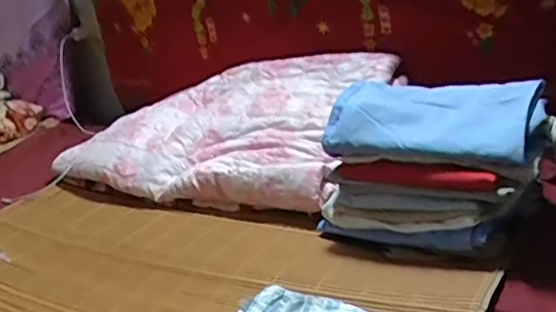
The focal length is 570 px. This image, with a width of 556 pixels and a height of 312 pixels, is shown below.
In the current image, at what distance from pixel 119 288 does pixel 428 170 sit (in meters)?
0.498

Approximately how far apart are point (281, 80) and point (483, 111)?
0.561 m

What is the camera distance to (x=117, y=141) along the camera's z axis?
4.049 feet

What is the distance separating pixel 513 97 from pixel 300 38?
0.622 m

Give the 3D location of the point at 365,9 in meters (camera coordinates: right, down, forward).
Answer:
(0.187, -0.312, 1.211)

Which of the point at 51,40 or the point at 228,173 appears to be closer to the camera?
the point at 228,173

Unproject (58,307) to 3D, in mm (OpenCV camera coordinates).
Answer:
(-332, 230, 863)

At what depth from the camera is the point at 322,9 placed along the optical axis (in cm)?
124.2

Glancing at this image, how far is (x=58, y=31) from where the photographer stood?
1.707 meters

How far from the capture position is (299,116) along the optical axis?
1.138 m

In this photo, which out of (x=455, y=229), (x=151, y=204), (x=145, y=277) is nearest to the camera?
(x=455, y=229)

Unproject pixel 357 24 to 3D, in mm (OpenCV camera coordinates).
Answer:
(168, -281, 1211)

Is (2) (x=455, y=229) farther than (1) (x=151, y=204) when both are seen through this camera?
No

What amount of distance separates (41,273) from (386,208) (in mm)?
592

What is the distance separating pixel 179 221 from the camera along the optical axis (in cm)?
103.3

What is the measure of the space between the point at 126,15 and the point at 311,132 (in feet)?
2.421

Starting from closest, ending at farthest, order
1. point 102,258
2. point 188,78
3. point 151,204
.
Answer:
point 102,258
point 151,204
point 188,78

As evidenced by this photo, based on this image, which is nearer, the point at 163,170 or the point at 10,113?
the point at 163,170

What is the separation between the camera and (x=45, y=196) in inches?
47.29

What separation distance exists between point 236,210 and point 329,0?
1.687 feet

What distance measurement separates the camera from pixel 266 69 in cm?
132.9

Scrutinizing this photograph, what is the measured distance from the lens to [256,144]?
44.30 inches

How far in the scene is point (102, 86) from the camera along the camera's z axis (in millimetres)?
1750
